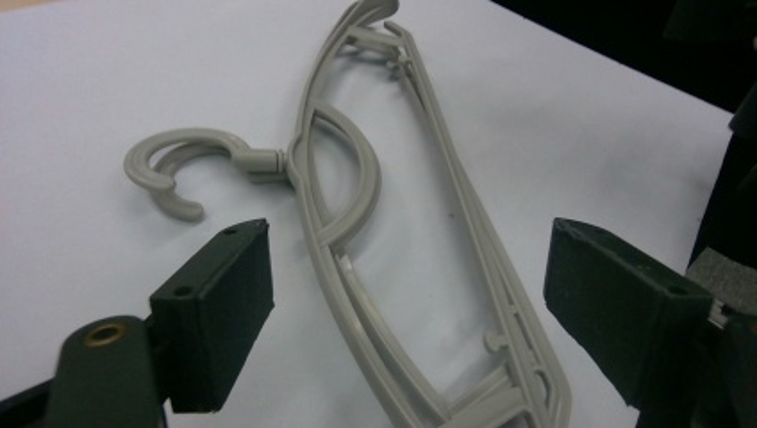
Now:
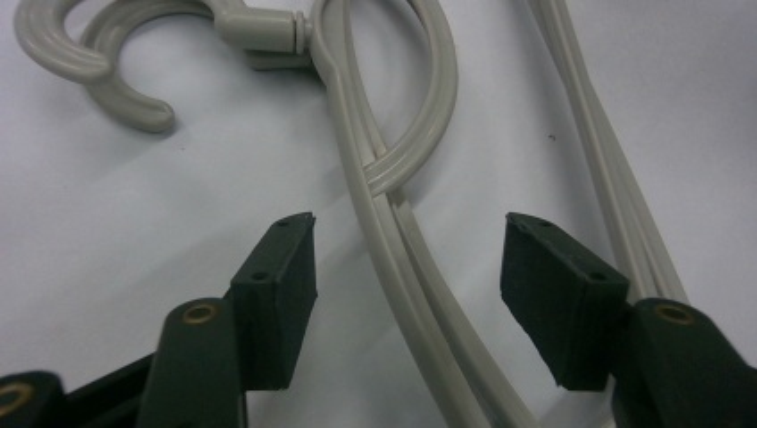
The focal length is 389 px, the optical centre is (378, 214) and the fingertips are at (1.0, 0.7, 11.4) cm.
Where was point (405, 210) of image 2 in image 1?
[345, 260]
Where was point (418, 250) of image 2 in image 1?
[353, 283]
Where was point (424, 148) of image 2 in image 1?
[356, 215]
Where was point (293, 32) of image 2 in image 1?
[276, 161]
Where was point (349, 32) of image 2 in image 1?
[311, 158]
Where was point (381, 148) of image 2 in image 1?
[328, 223]
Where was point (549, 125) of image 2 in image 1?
[448, 207]
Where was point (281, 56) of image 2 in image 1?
[269, 174]
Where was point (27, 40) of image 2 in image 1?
[129, 169]
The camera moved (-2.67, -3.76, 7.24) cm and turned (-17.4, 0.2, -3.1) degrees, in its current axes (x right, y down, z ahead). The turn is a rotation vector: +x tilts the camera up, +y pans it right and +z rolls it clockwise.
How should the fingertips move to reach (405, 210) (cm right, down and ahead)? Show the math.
Match in image 1: (345, 260)
Lens distortion: small
With the camera's turn undone = (345, 260) rotated by (17.4, -0.2, 3.1) degrees = (344, 139)
Parallax in y = 139 - 210 = -71 px
Pixels from centre = 139 - 214 = -75 px
Depth = (focal length × move down - pixels from centre × move ahead) / parallax = (389 × (-3.76) - (-75) × 7.24) / (-71) = (-1462.64 - (-543)) / (-71) = -919.64 / (-71) = 13.0 cm
Right of the camera = (x - centre x) × depth / focal length = (405 - 378) × 13.0 / 389 = 0.9 cm
Down from the camera = (y - centre y) × depth / focal length = (210 - 214) × 13.0 / 389 = -0.1 cm
Offset = (right, down, depth) - fingertips = (0.9, -0.1, 13.0) - (1.0, 0.7, 11.4) = (-0.1, -0.8, 1.6) cm
Between the fingers? no
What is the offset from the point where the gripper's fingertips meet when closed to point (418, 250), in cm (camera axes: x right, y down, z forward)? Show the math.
Match in image 1: (353, 283)
Lens distortion: small
With the camera's turn undone = (353, 283) rotated by (17.4, -0.2, 3.1) degrees = (351, 162)
Parallax in y = 162 - 250 = -88 px
Pixels from centre = 162 - 214 = -52 px
Depth = (focal length × move down - pixels from centre × move ahead) / parallax = (389 × (-3.76) - (-52) × 7.24) / (-88) = (-1462.64 - (-376.48)) / (-88) = -1086.16 / (-88) = 12.3 cm
Right of the camera = (x - centre x) × depth / focal length = (418 - 378) × 12.3 / 389 = 1.3 cm
Down from the camera = (y - centre y) × depth / focal length = (250 - 214) × 12.3 / 389 = 1.1 cm
Offset = (right, down, depth) - fingertips = (1.3, 1.1, 12.3) - (1.0, 0.7, 11.4) = (0.3, 0.4, 0.9) cm
Between the fingers? maybe
